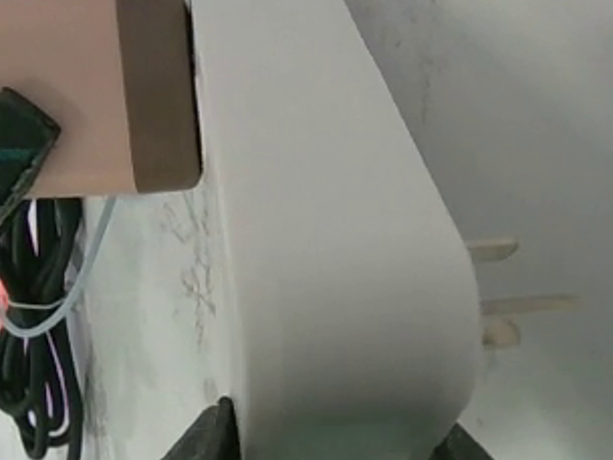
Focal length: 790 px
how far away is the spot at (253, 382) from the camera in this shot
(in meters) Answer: Approximately 0.092m.
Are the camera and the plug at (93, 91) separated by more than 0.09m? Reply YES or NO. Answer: YES.
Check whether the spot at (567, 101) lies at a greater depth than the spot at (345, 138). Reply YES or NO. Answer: YES.
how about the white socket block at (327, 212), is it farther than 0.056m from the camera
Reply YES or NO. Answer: YES.
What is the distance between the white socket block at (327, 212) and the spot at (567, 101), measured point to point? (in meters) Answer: Approximately 0.063m.
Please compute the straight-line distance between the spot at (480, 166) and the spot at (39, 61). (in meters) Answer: Approximately 0.089m.
